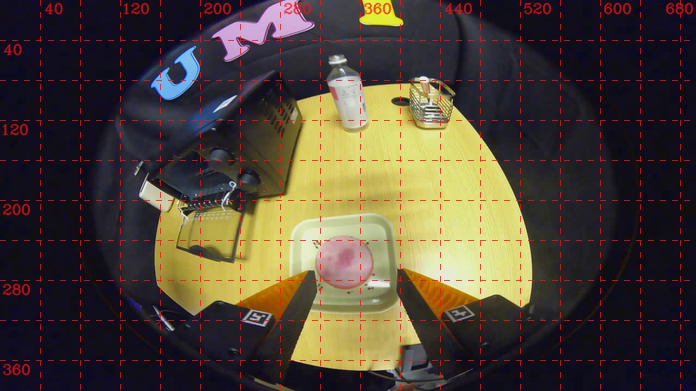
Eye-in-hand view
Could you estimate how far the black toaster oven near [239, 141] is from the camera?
17.6cm
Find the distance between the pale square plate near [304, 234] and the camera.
27.0cm
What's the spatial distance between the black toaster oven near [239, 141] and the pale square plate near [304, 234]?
18.5cm
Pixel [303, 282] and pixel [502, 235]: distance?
27.4cm
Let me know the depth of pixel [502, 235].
19.4cm
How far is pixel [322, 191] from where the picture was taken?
30.2cm
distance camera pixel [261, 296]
9.2cm
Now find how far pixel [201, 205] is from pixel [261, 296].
34.3cm
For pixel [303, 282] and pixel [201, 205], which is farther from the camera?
pixel [201, 205]
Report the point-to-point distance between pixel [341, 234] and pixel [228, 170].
20.4cm
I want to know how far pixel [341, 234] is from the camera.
25.8cm
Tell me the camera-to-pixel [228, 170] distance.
21.3cm
